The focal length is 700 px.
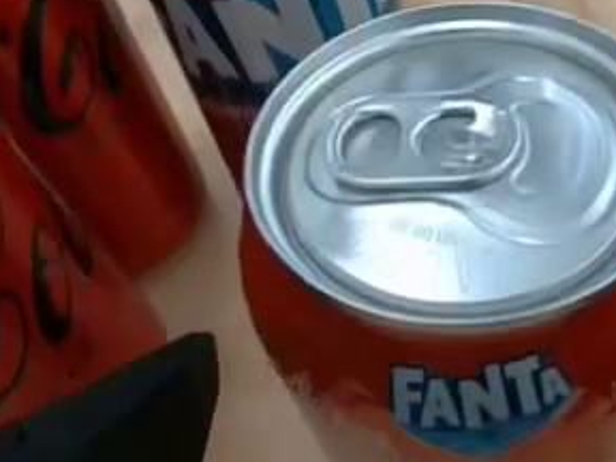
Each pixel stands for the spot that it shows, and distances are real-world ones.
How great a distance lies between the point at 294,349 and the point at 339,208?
0.067 feet

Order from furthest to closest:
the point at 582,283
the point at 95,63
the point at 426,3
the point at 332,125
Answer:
the point at 426,3
the point at 95,63
the point at 332,125
the point at 582,283

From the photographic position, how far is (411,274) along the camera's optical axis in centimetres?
8.3

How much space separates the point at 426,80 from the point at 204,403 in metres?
0.057

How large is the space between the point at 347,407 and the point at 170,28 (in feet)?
0.393

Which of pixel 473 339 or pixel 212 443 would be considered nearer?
pixel 473 339

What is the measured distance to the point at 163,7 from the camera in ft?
0.563

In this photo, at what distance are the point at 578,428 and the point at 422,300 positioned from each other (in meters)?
0.031

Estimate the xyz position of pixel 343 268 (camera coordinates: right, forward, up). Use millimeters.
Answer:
(5, 86, -5)

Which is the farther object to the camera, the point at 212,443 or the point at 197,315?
the point at 197,315

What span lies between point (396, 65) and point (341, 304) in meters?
0.040

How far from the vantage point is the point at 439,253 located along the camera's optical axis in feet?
0.276

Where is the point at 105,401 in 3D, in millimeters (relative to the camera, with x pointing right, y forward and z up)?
(-23, 83, -20)

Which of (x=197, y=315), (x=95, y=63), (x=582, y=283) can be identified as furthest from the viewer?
(x=197, y=315)

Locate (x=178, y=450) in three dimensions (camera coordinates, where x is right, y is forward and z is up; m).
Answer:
(-0.017, 0.095, -0.029)

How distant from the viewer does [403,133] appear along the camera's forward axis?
96 millimetres

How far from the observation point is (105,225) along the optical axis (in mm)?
217

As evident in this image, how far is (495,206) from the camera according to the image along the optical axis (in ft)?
0.281

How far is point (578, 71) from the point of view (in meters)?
0.095

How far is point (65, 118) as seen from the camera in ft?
0.614

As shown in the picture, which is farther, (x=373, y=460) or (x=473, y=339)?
(x=373, y=460)

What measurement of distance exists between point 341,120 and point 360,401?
0.039 meters

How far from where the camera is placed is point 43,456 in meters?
0.071
